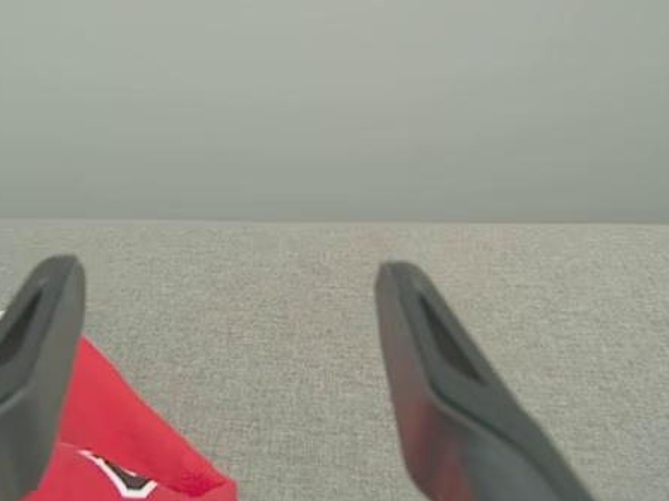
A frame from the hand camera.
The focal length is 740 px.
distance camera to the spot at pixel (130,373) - 13.4 inches.
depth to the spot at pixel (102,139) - 26.6 inches.
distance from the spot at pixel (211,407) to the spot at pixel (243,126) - 15.0 inches.
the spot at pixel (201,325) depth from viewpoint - 14.7 inches.
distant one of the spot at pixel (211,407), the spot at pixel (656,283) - The spot at pixel (656,283).
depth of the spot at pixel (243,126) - 25.9 inches.
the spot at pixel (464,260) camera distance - 17.3 inches.
